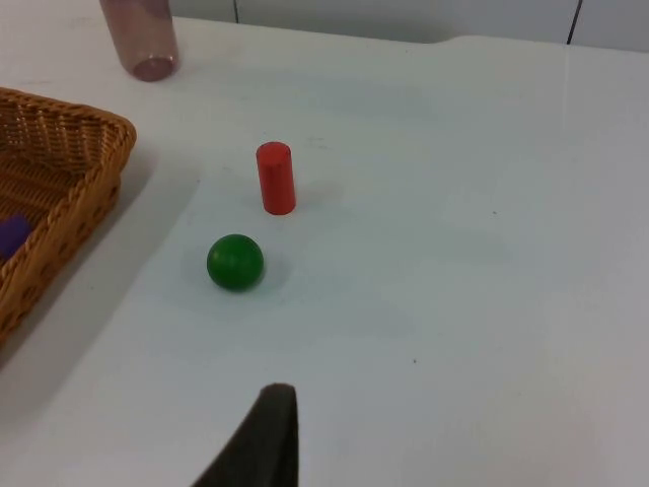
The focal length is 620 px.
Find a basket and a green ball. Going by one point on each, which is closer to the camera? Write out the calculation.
Basket: pixel (64, 151), depth ~ 57.4 cm
Green ball: pixel (235, 259), depth ~ 47.1 cm
Comparison: 47.1 < 57.4
Closer: green ball
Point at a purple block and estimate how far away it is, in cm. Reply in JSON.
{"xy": [16, 227], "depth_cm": 49.8}
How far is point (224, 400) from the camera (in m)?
0.432
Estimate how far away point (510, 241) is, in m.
0.518
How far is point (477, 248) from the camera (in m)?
0.515
